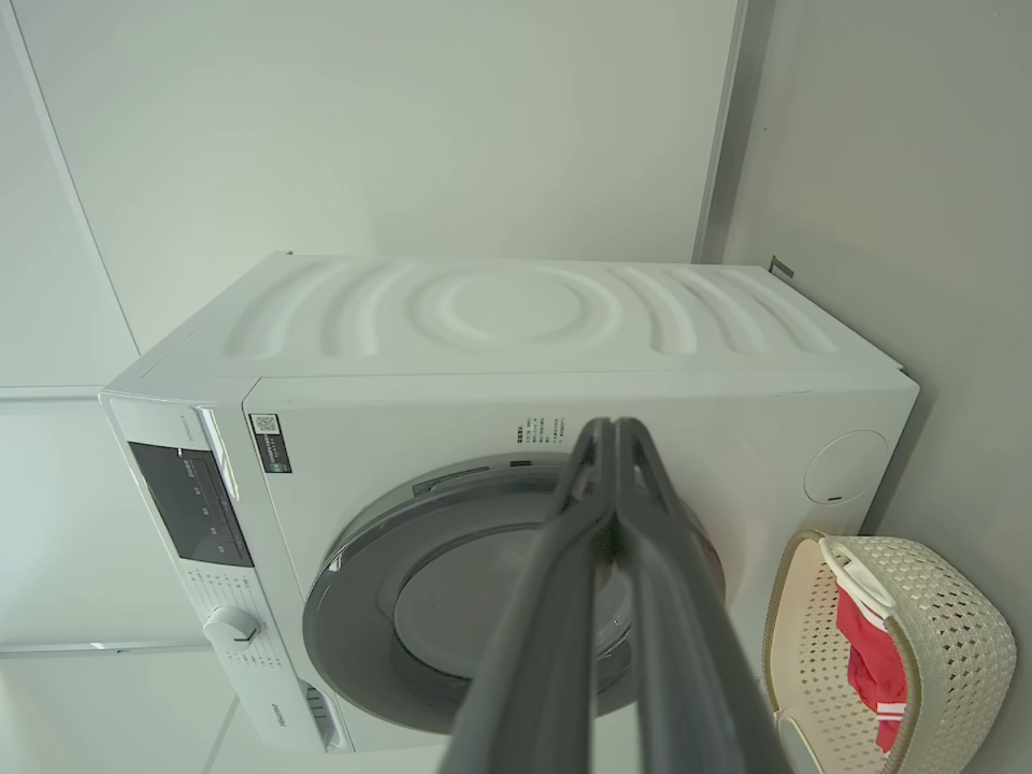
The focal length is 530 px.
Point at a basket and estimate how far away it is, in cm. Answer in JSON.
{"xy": [946, 627], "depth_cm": 44.2}
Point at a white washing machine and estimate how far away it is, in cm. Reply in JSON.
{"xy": [349, 417], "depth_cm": 47.2}
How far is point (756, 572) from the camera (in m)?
0.638
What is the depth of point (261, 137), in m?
0.831
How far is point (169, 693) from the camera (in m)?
1.264
